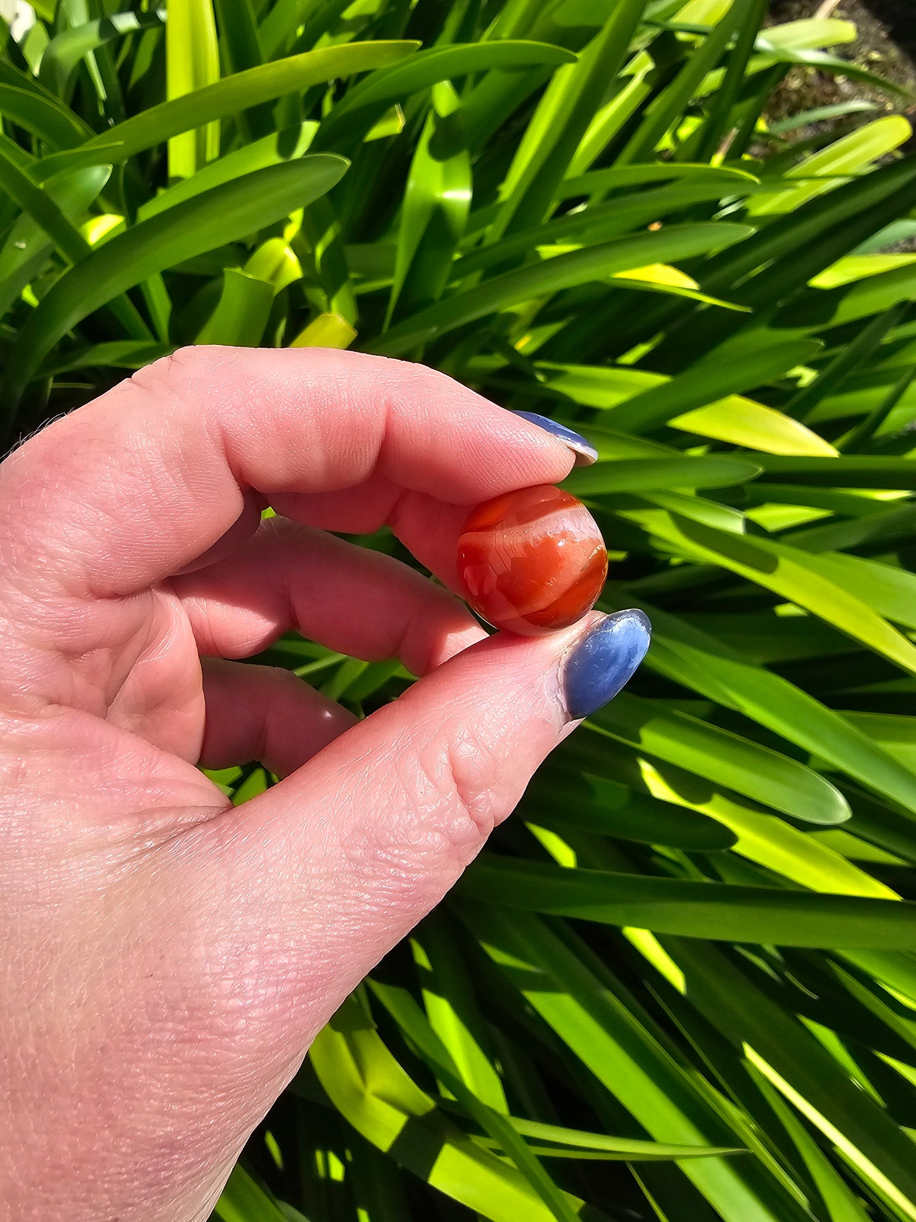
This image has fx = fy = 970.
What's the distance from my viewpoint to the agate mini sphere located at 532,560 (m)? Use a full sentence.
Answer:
Measured from the camera, the agate mini sphere located at 532,560 is 0.129 metres away.
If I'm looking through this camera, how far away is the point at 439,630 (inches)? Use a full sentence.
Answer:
The range from the camera to the point at 439,630 is 6.7 inches.
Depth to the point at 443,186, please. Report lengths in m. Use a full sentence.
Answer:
The point at 443,186 lies at roughly 0.192 metres from the camera.
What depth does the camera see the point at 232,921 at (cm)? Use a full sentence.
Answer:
The estimated depth of the point at 232,921 from the camera is 11.0 centimetres.
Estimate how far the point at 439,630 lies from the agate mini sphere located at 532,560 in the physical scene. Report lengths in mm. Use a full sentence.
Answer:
As the crow flies, the agate mini sphere located at 532,560 to the point at 439,630 is 44 millimetres.
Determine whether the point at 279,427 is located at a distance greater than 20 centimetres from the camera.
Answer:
No
